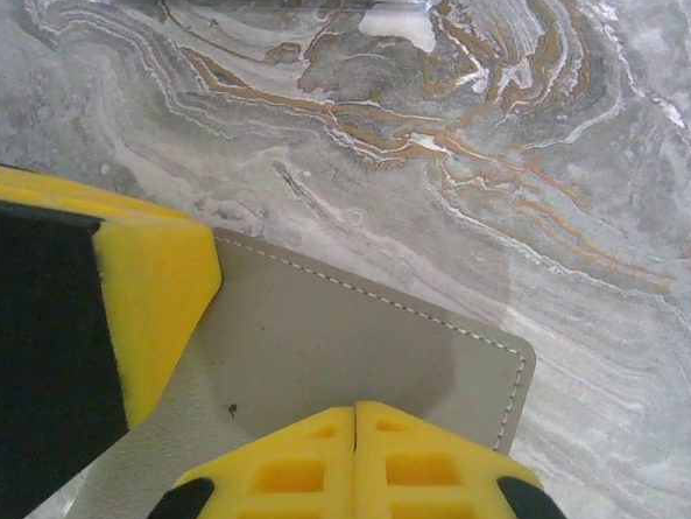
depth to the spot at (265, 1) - 12.6 centimetres
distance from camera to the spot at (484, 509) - 5.7 centimetres
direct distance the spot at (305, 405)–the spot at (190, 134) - 7.6 centimetres
